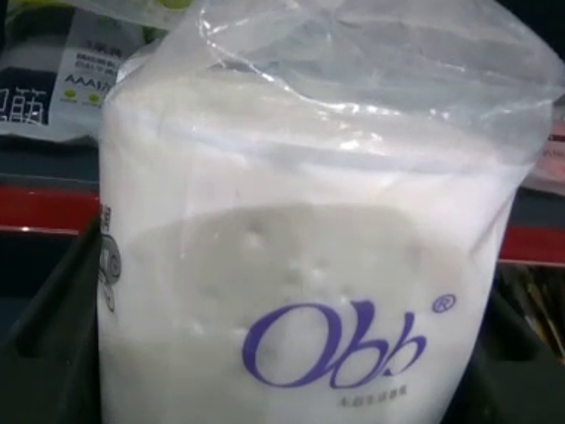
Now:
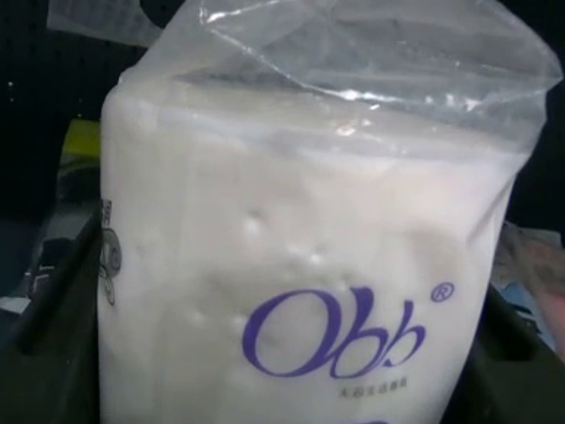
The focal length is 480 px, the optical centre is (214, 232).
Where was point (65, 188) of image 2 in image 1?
[12, 31]
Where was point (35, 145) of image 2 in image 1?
out of view
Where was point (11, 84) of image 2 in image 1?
out of view
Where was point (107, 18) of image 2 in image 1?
out of view
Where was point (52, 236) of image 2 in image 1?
out of view
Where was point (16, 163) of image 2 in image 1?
out of view
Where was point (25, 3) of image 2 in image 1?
out of view
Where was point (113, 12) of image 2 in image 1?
out of view
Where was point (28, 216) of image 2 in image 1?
out of view
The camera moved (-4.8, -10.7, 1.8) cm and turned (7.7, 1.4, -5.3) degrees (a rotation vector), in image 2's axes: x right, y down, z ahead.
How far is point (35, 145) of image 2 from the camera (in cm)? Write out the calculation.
In image 1: out of view, so can't triangulate
Depth ≈ 50.8 cm
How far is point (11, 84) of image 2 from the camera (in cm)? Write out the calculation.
In image 1: out of view, so can't triangulate
Depth ≈ 51.4 cm
